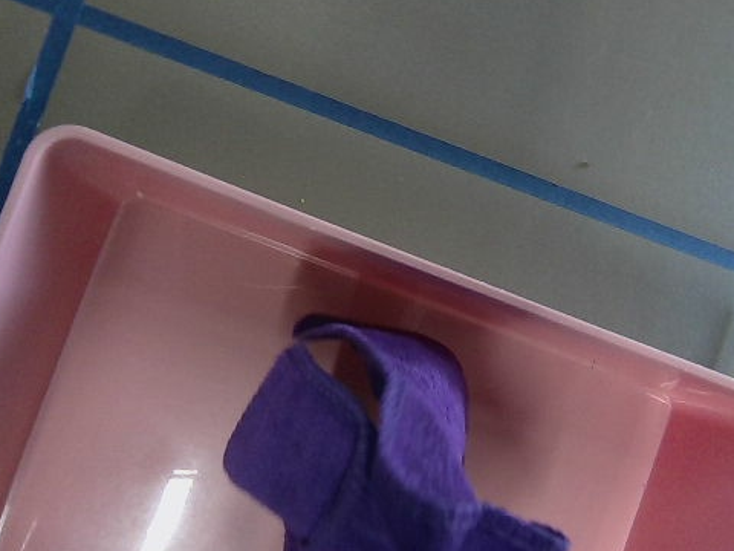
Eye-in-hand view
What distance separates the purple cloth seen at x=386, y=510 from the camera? Roughly 18 centimetres
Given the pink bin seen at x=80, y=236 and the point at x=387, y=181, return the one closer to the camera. The pink bin seen at x=80, y=236
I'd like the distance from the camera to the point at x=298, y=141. Roughly 35 centimetres
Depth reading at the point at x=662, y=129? Roughly 37 centimetres
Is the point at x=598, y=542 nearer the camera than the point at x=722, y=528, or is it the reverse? The point at x=722, y=528
